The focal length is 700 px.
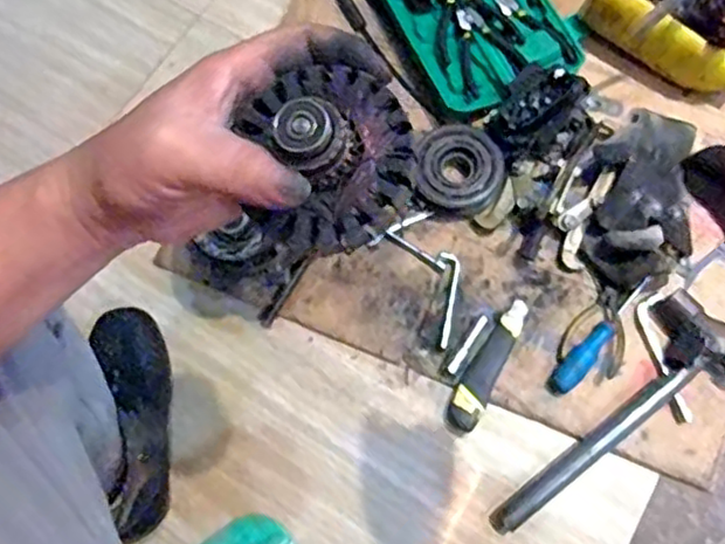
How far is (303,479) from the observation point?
79.9cm

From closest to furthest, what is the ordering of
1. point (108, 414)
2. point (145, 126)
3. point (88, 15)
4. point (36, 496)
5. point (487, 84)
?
point (145, 126) → point (36, 496) → point (108, 414) → point (487, 84) → point (88, 15)

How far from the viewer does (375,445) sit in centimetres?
80.1

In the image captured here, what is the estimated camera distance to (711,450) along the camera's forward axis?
776mm

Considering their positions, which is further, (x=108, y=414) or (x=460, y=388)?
(x=460, y=388)

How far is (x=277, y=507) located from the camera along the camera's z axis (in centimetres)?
79.4

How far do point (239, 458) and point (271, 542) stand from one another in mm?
104

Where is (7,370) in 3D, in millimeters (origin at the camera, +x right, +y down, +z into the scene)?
(-199, 55, 406)

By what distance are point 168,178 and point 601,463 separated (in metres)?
0.655

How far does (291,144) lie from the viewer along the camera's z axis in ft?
0.868

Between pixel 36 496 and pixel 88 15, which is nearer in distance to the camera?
pixel 36 496

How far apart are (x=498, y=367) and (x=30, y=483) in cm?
52.9

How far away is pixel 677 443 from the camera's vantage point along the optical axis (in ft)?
2.553

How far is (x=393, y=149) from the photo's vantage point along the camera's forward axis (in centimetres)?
28.7

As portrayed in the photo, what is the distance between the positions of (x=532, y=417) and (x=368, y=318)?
221 millimetres

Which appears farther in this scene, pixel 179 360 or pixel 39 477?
pixel 179 360

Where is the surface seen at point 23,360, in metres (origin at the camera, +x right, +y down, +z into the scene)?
(-0.196, 0.051, 0.419)

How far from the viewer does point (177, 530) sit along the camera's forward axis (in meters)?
0.793

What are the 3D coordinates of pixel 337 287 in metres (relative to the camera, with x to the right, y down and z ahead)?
(-0.029, 0.018, 0.853)

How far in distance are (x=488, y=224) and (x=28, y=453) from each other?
0.580m

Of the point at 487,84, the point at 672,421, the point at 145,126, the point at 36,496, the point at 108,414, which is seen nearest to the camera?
the point at 145,126

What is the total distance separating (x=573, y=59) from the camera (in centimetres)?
90.4

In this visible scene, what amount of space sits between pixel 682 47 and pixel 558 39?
0.159m
